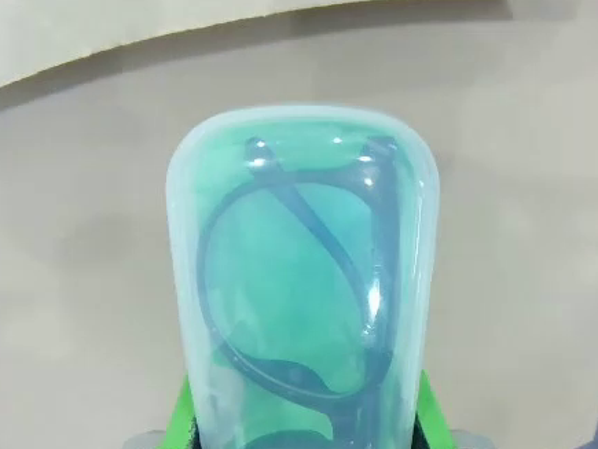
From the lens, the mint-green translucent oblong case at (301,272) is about 10.8 cm away.
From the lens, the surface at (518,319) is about 29.7 cm away.
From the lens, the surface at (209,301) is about 11.0 cm away.
